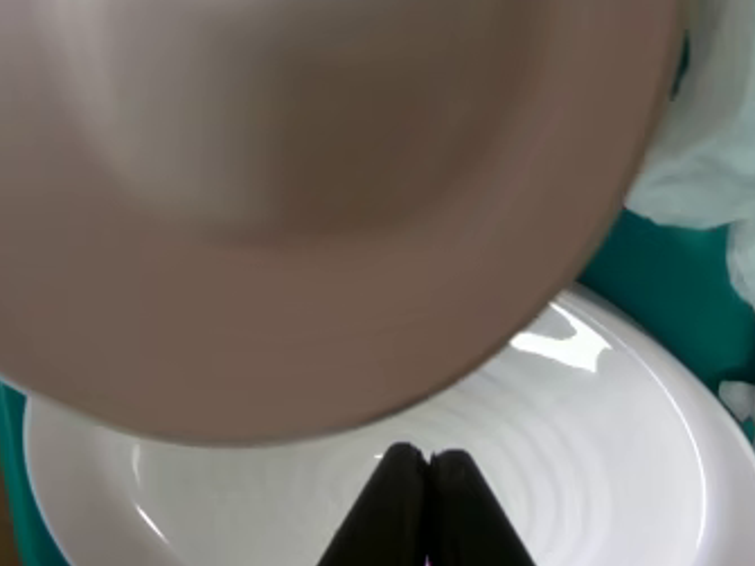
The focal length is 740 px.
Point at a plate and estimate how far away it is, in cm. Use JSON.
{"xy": [611, 488], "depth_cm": 18.2}
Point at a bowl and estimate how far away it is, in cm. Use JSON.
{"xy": [206, 107], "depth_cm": 13.8}
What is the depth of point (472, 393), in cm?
17.7
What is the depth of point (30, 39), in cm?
13.0
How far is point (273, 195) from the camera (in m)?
0.141
